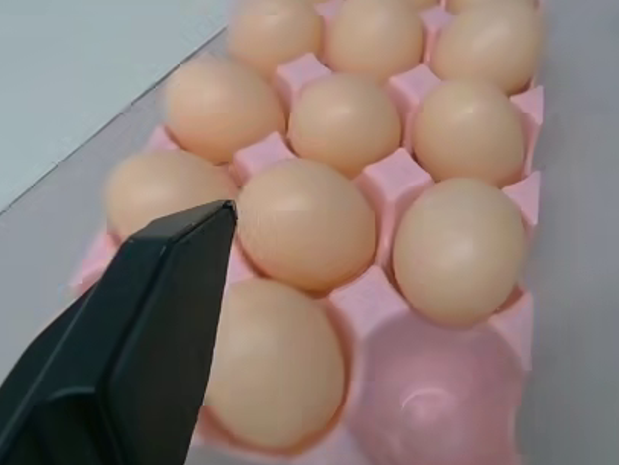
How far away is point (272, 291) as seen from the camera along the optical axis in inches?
6.24

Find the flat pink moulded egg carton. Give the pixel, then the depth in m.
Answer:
[436,406], 0.163 m

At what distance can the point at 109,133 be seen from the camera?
275mm

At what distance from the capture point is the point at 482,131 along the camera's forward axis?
189 mm

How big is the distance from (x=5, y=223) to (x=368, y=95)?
0.153 m

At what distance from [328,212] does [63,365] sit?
115 millimetres

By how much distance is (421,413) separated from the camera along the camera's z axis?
0.161 meters

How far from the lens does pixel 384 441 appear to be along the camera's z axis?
15.2 cm

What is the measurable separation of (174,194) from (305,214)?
0.042 meters

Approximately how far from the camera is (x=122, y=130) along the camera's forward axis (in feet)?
0.906

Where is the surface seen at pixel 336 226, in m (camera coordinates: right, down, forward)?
(0.008, -0.002, 0.174)

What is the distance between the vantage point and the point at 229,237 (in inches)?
4.09

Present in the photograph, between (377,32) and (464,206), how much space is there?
0.094 meters

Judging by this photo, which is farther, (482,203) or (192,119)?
(192,119)

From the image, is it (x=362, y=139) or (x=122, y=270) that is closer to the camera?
(x=122, y=270)

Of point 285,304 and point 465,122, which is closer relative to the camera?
point 285,304

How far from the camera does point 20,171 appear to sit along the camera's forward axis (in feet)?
0.872

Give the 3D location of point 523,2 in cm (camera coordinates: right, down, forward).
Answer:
(8.5, -9.2, 22.6)
